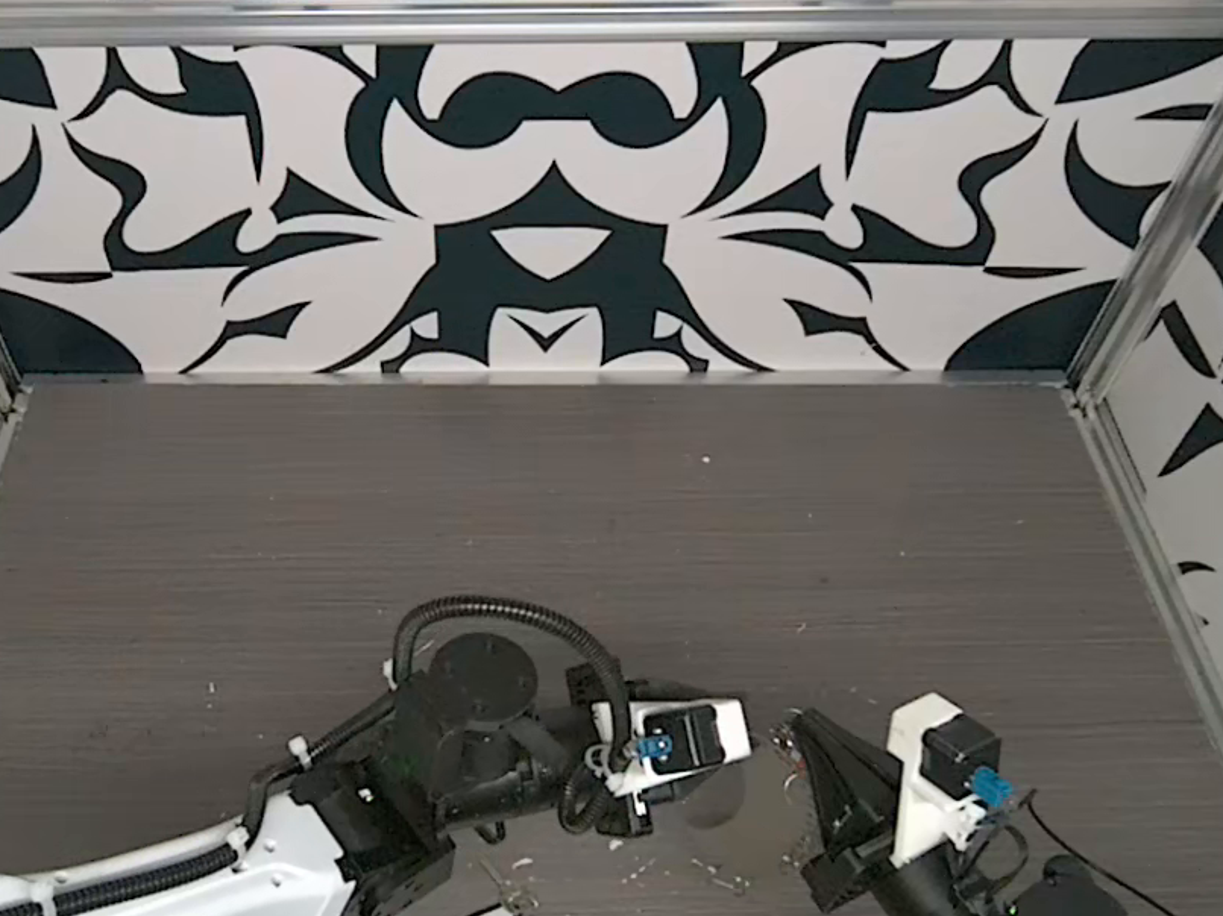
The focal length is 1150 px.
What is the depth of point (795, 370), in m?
1.291
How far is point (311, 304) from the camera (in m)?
1.212
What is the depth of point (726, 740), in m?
0.590
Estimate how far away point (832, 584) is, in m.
1.093
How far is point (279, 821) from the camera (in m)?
0.575
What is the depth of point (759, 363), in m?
1.290
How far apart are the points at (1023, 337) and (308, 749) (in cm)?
96.9
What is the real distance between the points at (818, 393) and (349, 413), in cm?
51.3
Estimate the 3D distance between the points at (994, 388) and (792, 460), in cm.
26.0
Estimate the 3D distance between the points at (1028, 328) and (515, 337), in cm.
55.4
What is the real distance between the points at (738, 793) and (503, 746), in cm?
26.5
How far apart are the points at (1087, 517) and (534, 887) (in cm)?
70.3
